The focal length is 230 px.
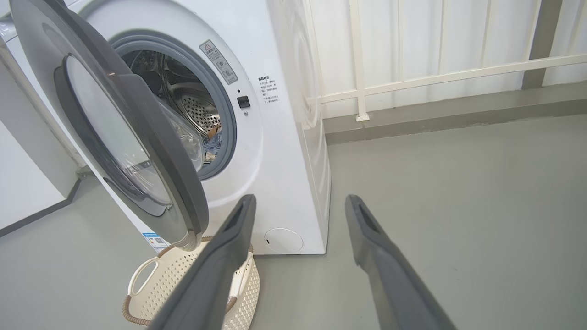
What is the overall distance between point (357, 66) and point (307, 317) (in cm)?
101.2

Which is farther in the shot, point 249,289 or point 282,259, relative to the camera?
point 282,259

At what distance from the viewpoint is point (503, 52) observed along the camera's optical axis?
0.94 meters

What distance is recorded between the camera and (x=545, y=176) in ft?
2.15

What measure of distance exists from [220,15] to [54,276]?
110.8cm

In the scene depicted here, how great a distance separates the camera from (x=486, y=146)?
0.87 metres

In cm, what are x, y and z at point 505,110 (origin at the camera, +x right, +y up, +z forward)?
(94.4, 23.5, 96.6)

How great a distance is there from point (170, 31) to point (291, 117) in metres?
0.25

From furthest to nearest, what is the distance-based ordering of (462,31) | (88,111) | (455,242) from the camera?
1. (462,31)
2. (455,242)
3. (88,111)

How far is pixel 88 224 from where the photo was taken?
106.4 cm

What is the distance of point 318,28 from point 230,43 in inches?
32.29

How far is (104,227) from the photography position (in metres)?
1.00

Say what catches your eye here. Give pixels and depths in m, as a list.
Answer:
- white railing (413, 82): 1.069 m

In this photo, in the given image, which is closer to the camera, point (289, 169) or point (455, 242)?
point (289, 169)

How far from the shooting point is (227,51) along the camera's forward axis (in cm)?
37.4

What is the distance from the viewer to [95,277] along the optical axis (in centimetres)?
74.1

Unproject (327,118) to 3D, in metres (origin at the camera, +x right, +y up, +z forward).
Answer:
(0.197, 0.256, 1.263)

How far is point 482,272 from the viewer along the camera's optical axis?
0.47 meters
